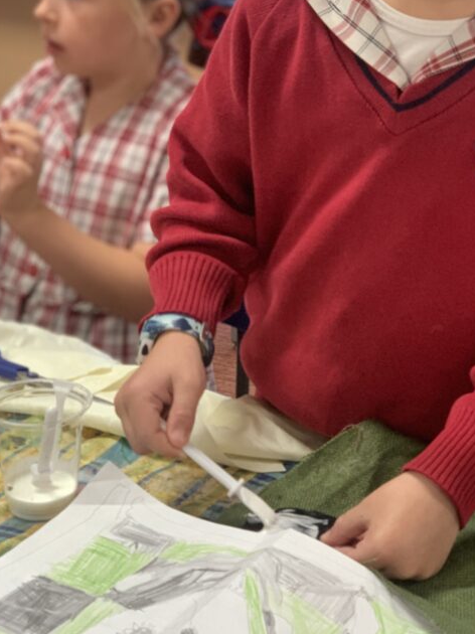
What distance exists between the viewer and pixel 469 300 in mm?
940

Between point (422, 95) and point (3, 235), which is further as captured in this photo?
point (3, 235)

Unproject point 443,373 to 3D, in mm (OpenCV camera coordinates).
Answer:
(162, 45, 974)

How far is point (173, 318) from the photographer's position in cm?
99

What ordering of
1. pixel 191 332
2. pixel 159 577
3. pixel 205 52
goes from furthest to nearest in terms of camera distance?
1. pixel 205 52
2. pixel 191 332
3. pixel 159 577

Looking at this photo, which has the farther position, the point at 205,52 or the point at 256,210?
the point at 205,52

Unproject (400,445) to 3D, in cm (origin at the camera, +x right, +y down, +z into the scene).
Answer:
(13, 10, 98)

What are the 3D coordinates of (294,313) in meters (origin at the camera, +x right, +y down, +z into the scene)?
(0.05, 0.00, 1.02)

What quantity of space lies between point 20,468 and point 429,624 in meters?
0.33

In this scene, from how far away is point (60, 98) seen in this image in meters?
1.67

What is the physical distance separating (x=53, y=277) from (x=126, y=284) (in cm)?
18

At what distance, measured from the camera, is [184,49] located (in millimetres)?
1892

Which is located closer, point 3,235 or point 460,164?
point 460,164

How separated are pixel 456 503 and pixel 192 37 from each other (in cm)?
97

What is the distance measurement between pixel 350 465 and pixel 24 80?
0.99 meters

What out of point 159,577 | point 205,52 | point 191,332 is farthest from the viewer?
point 205,52

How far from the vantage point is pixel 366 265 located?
0.96 meters

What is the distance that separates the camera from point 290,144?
3.24 feet

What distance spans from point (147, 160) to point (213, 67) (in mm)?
558

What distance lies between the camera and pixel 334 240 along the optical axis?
976mm

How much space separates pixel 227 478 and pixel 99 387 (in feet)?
0.77

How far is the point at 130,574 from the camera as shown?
83cm

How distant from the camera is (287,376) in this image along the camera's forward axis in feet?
3.37
